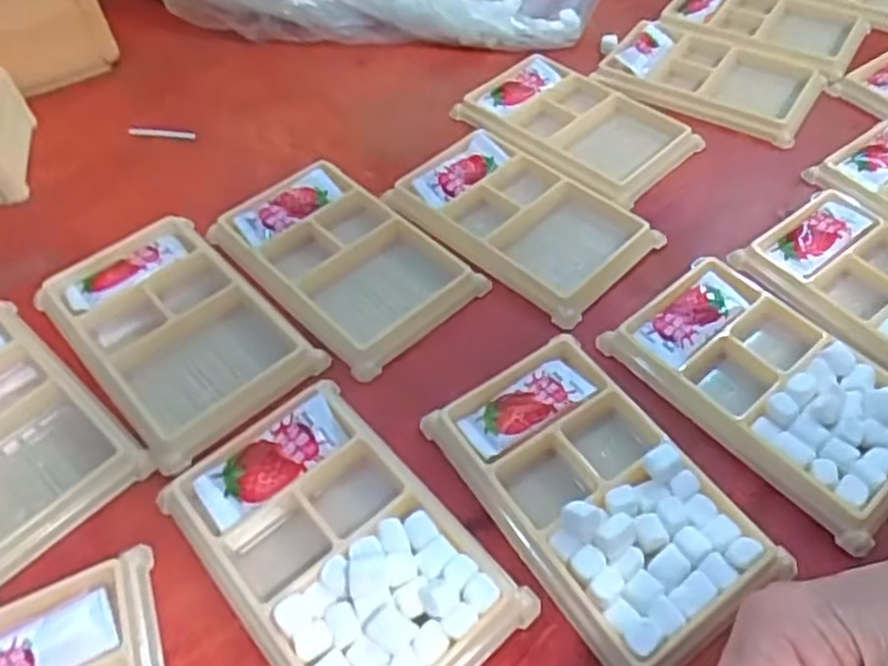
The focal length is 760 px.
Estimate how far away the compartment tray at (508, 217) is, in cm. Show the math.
Endpoints: (436, 154), (615, 283)
Real size ≈ 11.8 cm
Apparent size = √((615 − 436)² + (283 − 154)²) = 221 px
Distance from the camera = focal length × real size ÷ apparent size = 760 × 11.8 ÷ 221 = 40.6 cm
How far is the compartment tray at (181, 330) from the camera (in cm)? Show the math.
Endpoints: (112, 243), (244, 423)
Real size ≈ 10.5 cm
Apparent size = √((244 − 112)² + (423 − 243)²) = 223 px
Distance from the camera = focal length × real size ÷ apparent size = 760 × 10.5 ÷ 223 = 35.8 cm
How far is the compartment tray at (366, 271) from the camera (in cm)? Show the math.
Endpoints: (270, 187), (426, 335)
Real size ≈ 10.9 cm
Apparent size = √((426 − 270)² + (335 − 187)²) = 215 px
Distance from the camera = focal length × real size ÷ apparent size = 760 × 10.9 ÷ 215 = 38.5 cm
